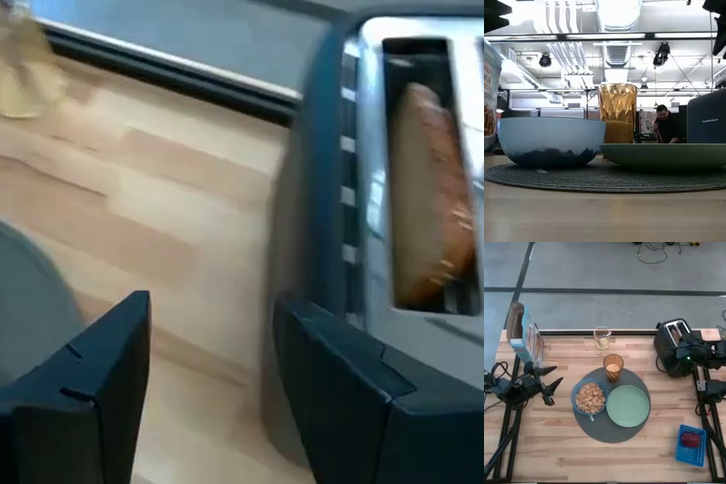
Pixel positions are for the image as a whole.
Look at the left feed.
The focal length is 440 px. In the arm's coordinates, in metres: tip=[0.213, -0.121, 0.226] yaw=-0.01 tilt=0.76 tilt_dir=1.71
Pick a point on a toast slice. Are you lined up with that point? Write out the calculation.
Toast slice: pixel (431, 189)
Spot straight below the gripper: (242, 386)
Error right in the image ≈ 0.085 m
Error up in the image ≈ 0.066 m
Image right, in the arm's axes = (cos(yaw), sin(yaw)) = (cos(-0.01), sin(-0.01)) = (1.000, -0.010)
Image up, in the arm's axes = (-sin(yaw), cos(yaw)) = (0.010, 1.000)
Move = error right × image right + error up × image up = 0.085 × (1.000, -0.010) + 0.066 × (0.010, 1.000) = (0.086, 0.065) m
Target = tip + move = (0.213, -0.121) + (0.086, 0.065) = (0.299, -0.056) m
Length of the move = √(0.086² + 0.065²) = 0.108 m
Lined up (within 0.02 m)? 0.108 ≥ 0.02, so no
